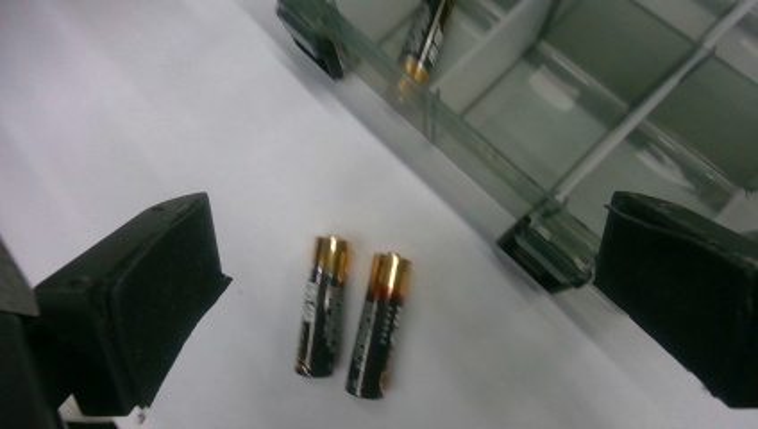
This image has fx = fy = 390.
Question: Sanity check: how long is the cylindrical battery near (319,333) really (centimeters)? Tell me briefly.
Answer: Physically, the cylindrical battery near (319,333) is about 4.8cm in length.

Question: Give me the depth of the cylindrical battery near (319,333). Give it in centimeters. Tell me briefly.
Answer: In this image, the depth of the cylindrical battery near (319,333) is roughly 13.5cm.

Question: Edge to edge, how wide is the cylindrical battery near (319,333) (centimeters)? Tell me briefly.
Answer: The real-world width of the cylindrical battery near (319,333) is close to 1.3cm.

